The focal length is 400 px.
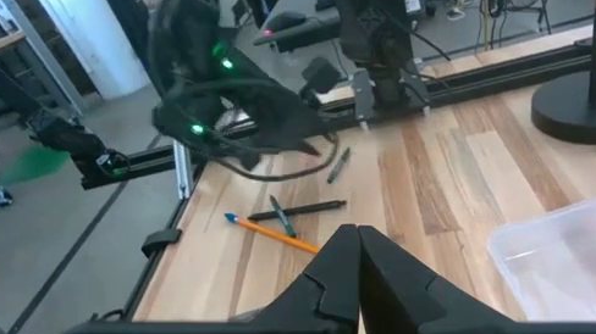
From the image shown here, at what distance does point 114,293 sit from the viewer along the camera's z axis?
193.3 cm

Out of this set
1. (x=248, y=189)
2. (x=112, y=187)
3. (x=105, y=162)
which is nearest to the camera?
(x=248, y=189)

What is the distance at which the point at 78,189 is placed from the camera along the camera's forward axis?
305.0cm

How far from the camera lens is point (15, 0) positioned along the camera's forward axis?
378.7 centimetres

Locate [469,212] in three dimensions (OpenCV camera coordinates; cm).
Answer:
(20.0, 5.3, 45.0)

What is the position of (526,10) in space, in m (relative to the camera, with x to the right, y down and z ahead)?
(1.815, -1.244, 3.050)

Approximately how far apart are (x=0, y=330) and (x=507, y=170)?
1.479 m

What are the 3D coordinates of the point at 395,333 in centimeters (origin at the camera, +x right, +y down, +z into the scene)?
(1.7, 2.9, 6.8)

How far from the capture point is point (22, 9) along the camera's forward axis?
12.588ft

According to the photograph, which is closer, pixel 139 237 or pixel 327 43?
pixel 327 43

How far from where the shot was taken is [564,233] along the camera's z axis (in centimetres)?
37.7

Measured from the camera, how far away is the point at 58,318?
192.0cm

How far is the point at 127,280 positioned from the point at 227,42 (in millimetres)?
1827

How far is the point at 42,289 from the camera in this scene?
85.03 inches

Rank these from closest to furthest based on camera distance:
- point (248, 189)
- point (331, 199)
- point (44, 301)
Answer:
point (331, 199)
point (248, 189)
point (44, 301)

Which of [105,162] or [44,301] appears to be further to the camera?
[44,301]

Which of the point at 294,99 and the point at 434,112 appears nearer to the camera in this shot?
the point at 294,99

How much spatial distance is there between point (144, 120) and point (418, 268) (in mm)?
3865

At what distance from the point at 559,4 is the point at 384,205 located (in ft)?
11.651

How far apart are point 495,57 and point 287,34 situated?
0.603 m

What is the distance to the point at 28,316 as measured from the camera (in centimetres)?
201.4

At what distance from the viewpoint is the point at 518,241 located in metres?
0.390

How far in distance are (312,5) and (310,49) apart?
6.82 inches
